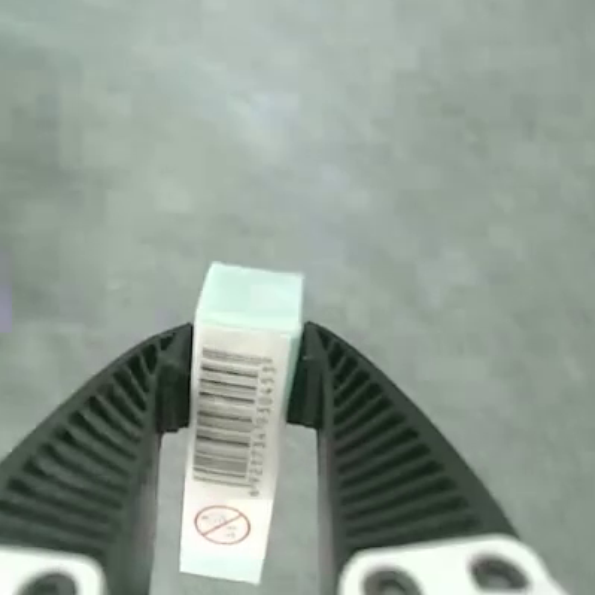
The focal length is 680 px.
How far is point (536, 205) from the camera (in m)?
0.232
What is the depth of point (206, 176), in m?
0.251
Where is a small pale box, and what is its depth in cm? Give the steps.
Location: (237, 431)
Edges: (190, 417), (280, 430)
Apparent size = sqrt((280 - 190)**2 + (430 - 417)**2) = 91 px
Actual size ~ 1.7 cm
Depth = focal length * actual size / apparent size = 680 * 1.7 / 91 = 12.7 cm
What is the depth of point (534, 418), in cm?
23.3
